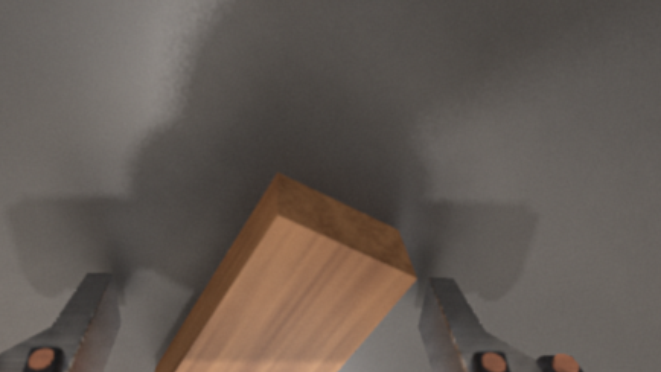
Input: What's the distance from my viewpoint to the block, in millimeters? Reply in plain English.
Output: About 111 millimetres.
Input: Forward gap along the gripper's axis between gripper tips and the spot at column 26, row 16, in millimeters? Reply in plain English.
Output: 8 millimetres from the fingertips.
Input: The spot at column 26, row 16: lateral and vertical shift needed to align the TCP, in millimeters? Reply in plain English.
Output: Just 50 millimetres to the left and 73 millimetres up.
